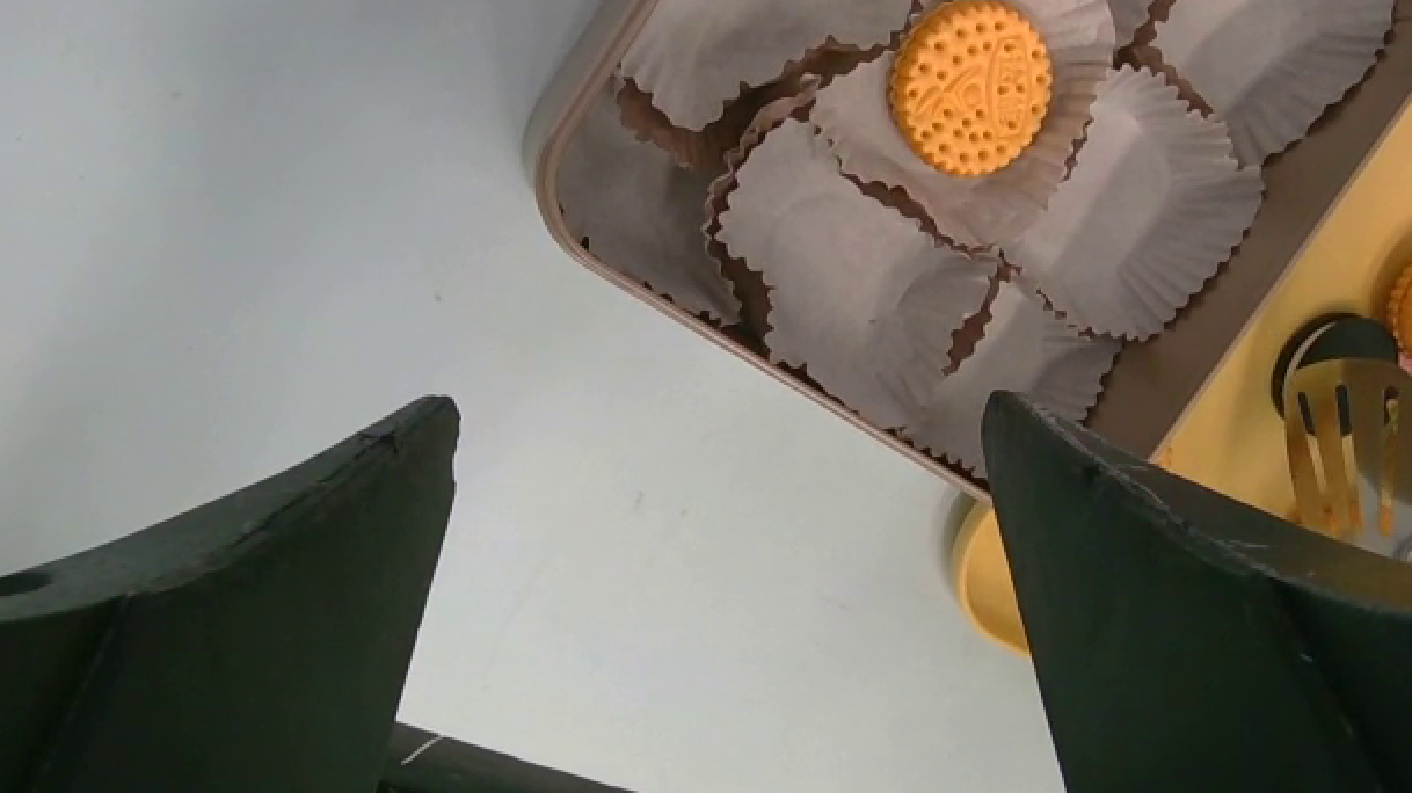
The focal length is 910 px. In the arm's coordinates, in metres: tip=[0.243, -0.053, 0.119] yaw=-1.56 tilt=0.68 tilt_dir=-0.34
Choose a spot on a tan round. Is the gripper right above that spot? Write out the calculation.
Tan round: pixel (970, 73)
Where the gripper would land: (651, 323)
Gap right in the picture ~ 0.098 m
Gap up in the picture ~ 0.054 m
Picture right, in the arm's axes = (cos(yaw), sin(yaw)) = (cos(-1.56), sin(-1.56)) = (0.011, -1.000)
Picture up, in the arm's axes = (-sin(yaw), cos(yaw)) = (1.000, 0.011)
Move = gap right * picture right + gap up * picture up = 0.098 * (0.011, -1.000) + 0.054 * (1.000, 0.011) = (0.055, -0.097) m
Goal = tip + move = (0.243, -0.053) + (0.055, -0.097) = (0.298, -0.150) m
Length of the move = sqrt(0.055**2 + (-0.097)**2) = 0.112 m
Lined up (within 0.02 m)? 0.112 >= 0.02, so no
